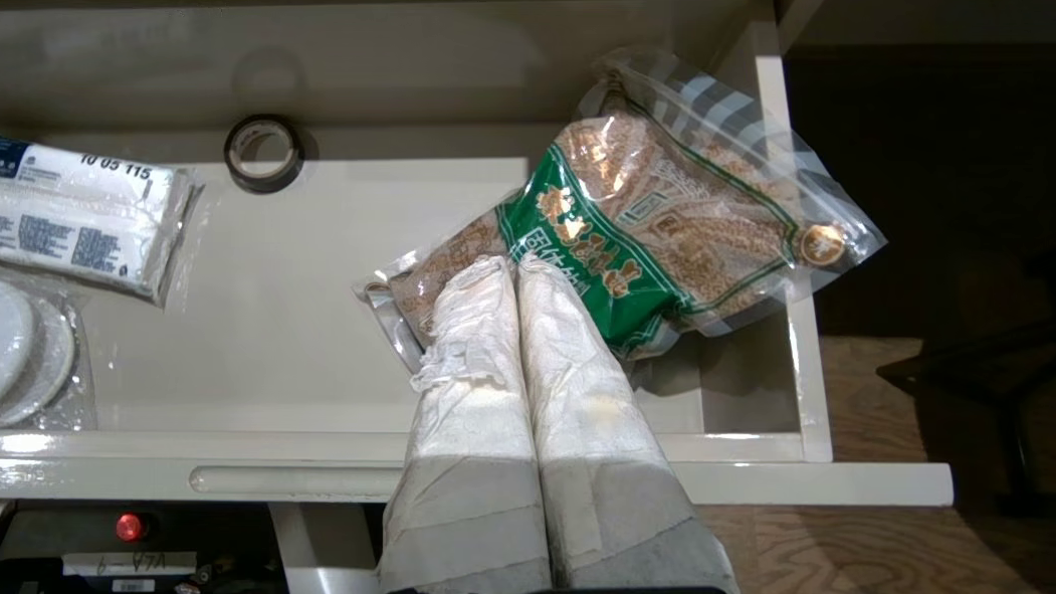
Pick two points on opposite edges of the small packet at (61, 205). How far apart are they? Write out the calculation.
True span ~ 9.2 cm
Endpoints: (46, 268), (74, 152)
Span in pixels = sqrt((74 - 46)**2 + (268 - 152)**2) = 119 px
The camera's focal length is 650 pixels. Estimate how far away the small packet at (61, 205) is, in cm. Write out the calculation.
Depth = focal length * true span / span in pixels = 650 * 9.2 / 119 = 50.3 cm
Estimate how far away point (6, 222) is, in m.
0.491
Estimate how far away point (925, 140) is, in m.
0.939
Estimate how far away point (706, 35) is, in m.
0.408
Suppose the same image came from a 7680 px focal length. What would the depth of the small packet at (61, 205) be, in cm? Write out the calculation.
Depth = focal length * true span / span in pixels = 7680 * 9.2 / 119 = 593.7 cm
